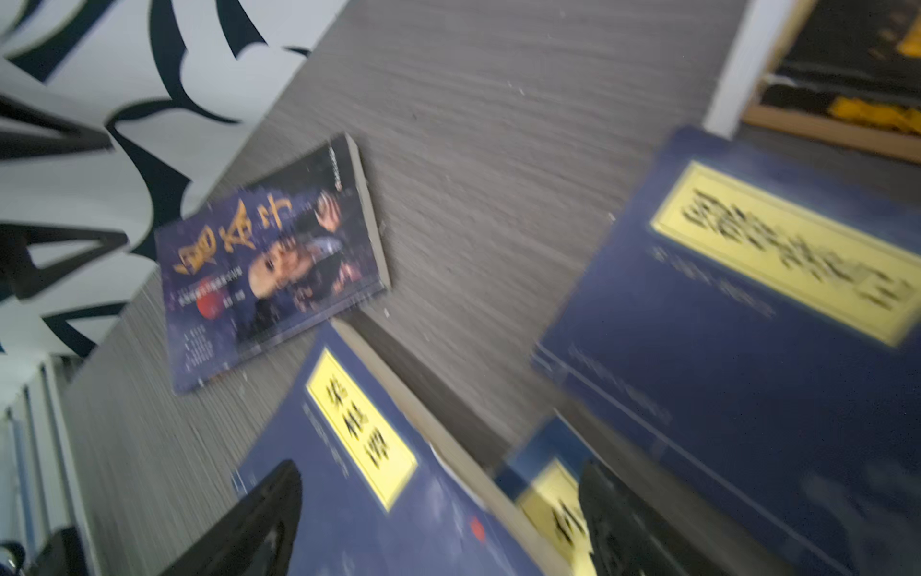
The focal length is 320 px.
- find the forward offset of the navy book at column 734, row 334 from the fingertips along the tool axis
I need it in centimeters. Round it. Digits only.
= 6
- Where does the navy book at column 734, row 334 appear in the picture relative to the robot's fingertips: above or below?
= Above
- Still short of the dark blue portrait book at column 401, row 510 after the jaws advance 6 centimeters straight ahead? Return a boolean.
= False
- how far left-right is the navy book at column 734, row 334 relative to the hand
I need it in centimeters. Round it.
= right by 13
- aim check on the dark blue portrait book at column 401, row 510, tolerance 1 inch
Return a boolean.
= False
